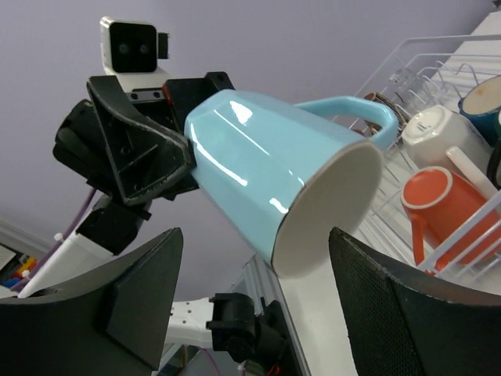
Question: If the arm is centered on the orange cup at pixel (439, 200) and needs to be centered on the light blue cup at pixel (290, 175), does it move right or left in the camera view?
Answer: left

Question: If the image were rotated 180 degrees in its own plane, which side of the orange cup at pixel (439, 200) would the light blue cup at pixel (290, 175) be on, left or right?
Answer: right

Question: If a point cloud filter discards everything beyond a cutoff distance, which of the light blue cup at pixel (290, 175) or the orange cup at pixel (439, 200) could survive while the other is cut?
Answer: the light blue cup

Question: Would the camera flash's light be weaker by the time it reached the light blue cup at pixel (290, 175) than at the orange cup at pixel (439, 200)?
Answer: no

